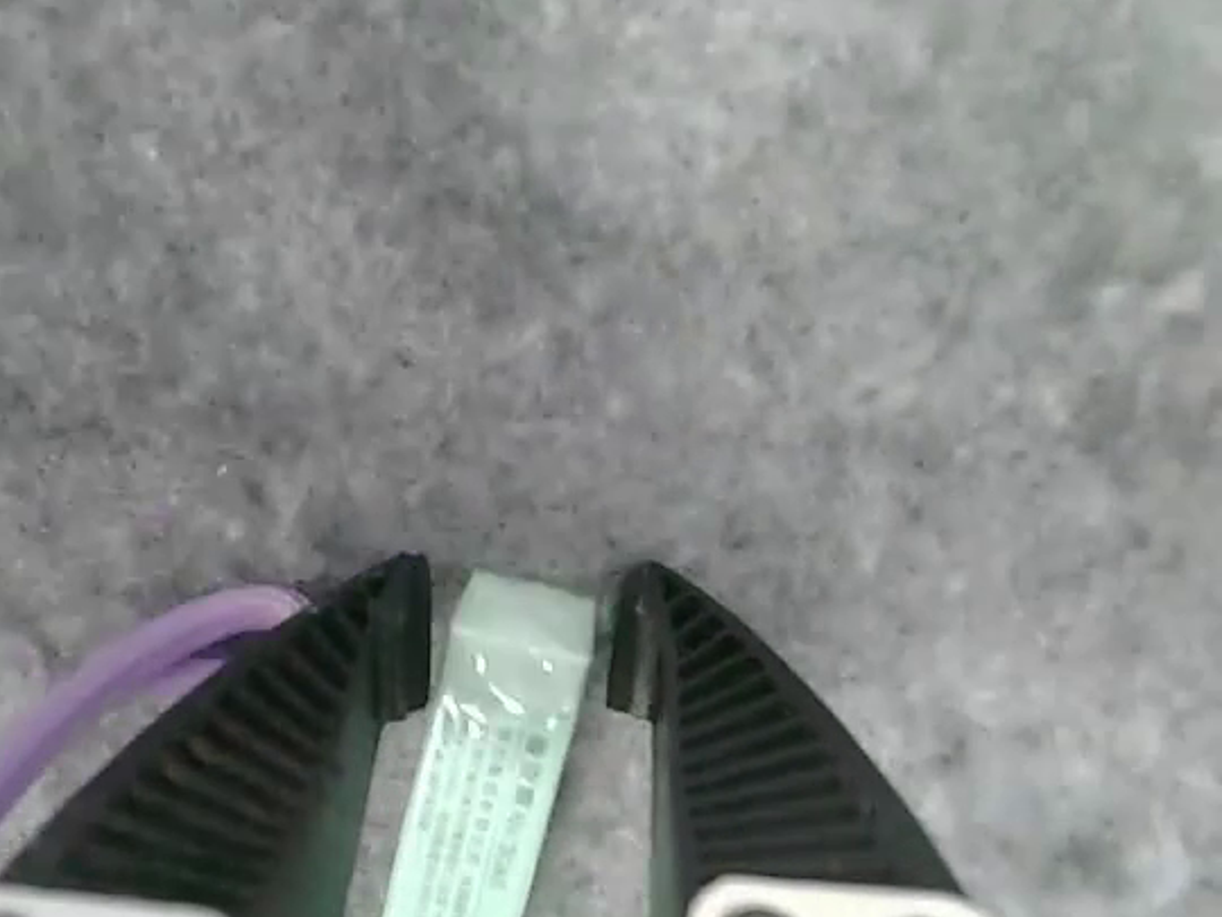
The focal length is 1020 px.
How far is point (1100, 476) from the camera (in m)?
0.112
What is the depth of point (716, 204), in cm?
10.8
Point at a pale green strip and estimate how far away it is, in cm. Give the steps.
Pixel: (503, 732)
Endpoints: (420, 764), (556, 798)
Apparent size = sqrt((556 - 420)^2 + (798 - 764)^2) = 140 px
Real size: about 1.6 cm
Depth = focal length * real size / apparent size = 1020 * 1.6 / 140 = 11.7 cm
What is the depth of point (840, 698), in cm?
12.2
